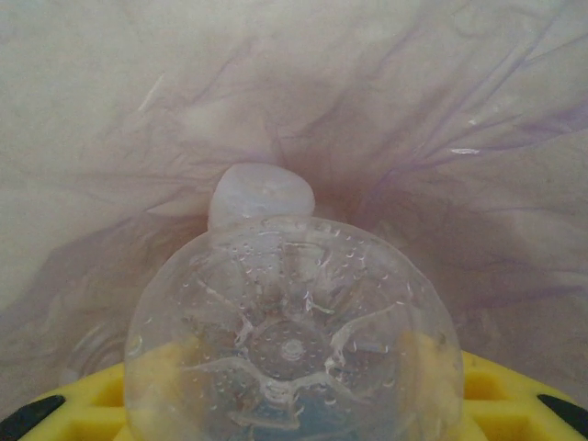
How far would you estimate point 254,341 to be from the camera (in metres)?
0.074

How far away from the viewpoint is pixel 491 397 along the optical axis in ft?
0.211

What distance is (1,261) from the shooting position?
11.4 cm

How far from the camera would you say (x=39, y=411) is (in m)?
0.058

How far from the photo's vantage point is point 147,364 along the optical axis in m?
0.070

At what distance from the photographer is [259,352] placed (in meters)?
0.073

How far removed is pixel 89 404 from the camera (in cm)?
6.0

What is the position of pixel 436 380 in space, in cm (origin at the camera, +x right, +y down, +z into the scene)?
(2.7, 3.0, 6.8)

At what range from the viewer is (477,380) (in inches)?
2.63

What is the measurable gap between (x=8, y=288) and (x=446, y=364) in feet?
0.442

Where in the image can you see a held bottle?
(294, 339)

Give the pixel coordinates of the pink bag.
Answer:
(431, 130)

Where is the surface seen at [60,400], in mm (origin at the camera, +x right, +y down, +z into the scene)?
(-40, 31, 61)
